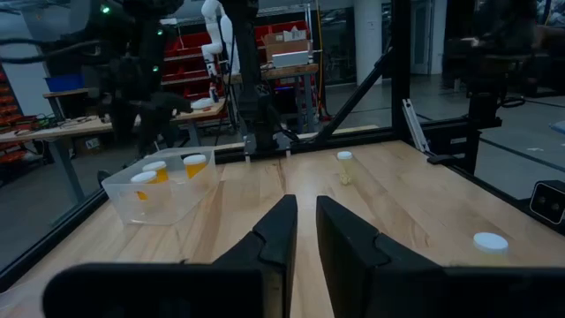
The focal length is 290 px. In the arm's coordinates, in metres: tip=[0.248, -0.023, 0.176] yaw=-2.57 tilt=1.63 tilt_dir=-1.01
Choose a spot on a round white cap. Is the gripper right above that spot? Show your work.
Round white cap: pixel (491, 243)
Where the gripper would land: below the image
Error right in the image ≈ 0.172 m
Error up in the image ≈ 0.133 m
Image right, in the arm's axes = (cos(yaw), sin(yaw)) = (cos(-2.57), sin(-2.57)) = (-0.841, -0.541)
Image up, in the arm's axes = (-sin(yaw), cos(yaw)) = (0.541, -0.841)
Move = error right × image right + error up × image up = 0.172 × (-0.841, -0.541) + 0.133 × (0.541, -0.841) = (-0.073, -0.205) m
Target = tip + move = (0.248, -0.023) + (-0.073, -0.205) = (0.175, -0.228) m
Distance to move = √((-0.073)² + (-0.205)²) = 0.218 m
Lined up (within 0.02 m)? 0.218 ≥ 0.02, so no
